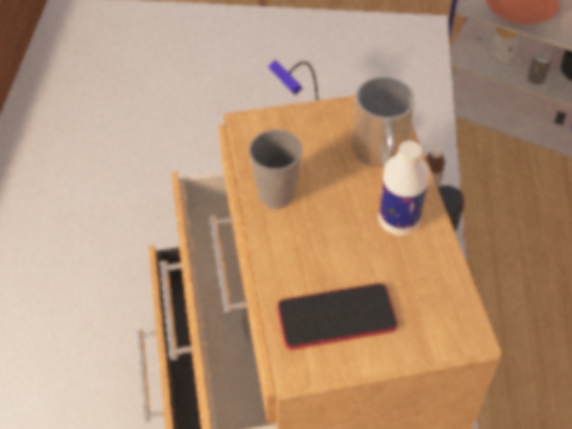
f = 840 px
The camera sees the phone @ (336, 315) at a depth of one hundred fourteen centimetres.
The camera sees the point at (159, 241) at a depth of one hundred eighty-five centimetres.
The camera sees the cup @ (275, 154) at a depth of one hundred twenty-four centimetres.
The camera sees the mug @ (375, 130) at a depth of one hundred twenty-three centimetres.
The camera sees the point at (327, 319) at a depth of one hundred fourteen centimetres.
